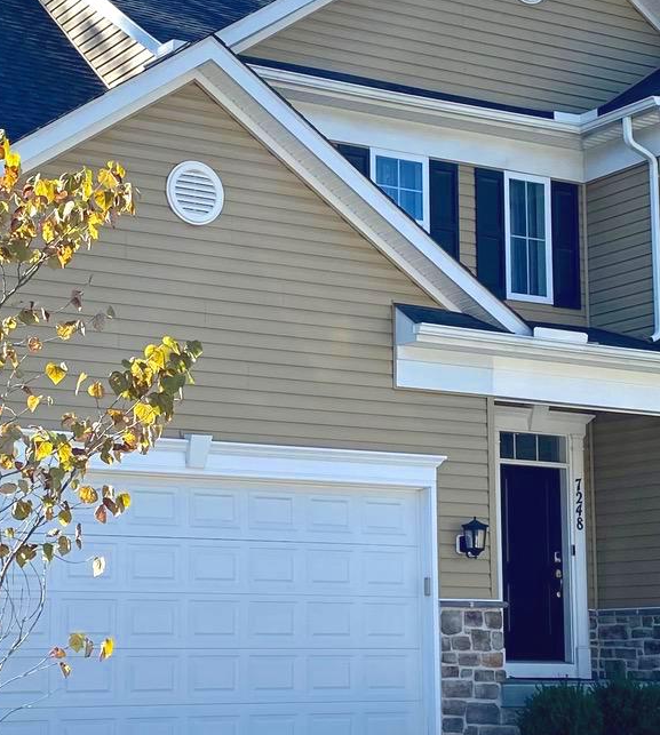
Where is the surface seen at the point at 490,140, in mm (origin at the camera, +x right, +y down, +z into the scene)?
(1653, -2357, 18141)

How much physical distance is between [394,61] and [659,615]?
605 centimetres

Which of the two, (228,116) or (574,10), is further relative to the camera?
(574,10)

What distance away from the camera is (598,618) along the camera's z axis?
18.0 meters

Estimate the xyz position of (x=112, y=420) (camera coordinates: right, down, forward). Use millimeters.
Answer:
(-898, 216, 7236)

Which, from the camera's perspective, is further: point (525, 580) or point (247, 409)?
point (525, 580)

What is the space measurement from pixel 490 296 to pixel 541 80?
4.80 m

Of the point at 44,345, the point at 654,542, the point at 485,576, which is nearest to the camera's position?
the point at 44,345

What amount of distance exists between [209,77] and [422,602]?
15.1ft

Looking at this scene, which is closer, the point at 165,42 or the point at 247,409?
the point at 247,409

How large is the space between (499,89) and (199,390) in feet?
21.8

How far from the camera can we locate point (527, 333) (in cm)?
1493

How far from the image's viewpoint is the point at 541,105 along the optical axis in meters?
18.7

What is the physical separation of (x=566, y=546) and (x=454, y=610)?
139 inches

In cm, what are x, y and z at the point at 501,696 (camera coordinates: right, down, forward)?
(143, 275, 1507)

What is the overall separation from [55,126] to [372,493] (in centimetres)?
404

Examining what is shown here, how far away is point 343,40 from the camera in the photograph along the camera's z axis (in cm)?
1747

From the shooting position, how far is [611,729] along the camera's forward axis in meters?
15.0

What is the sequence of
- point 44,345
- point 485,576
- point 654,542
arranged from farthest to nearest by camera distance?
point 654,542 → point 485,576 → point 44,345

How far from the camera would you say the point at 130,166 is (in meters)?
13.1

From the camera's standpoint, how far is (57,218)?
7.21 meters

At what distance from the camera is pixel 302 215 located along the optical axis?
1400cm

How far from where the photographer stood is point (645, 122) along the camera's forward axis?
1790 centimetres
